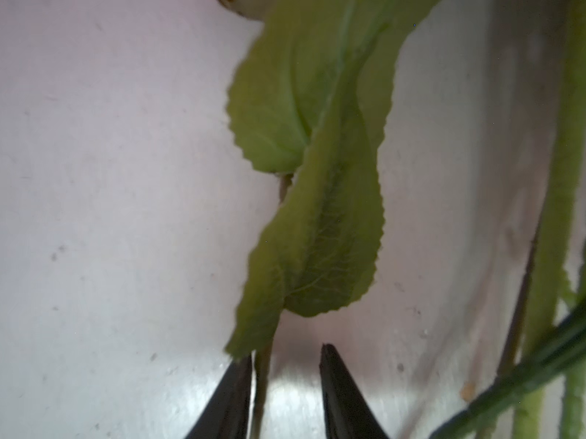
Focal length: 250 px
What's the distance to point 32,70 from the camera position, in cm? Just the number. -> 10.9
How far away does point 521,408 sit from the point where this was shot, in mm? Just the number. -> 79
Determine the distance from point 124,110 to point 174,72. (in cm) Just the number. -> 2.7
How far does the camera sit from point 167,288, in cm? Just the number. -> 10.8
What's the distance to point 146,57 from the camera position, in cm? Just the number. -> 10.4
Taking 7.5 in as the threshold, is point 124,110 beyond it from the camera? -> Nope
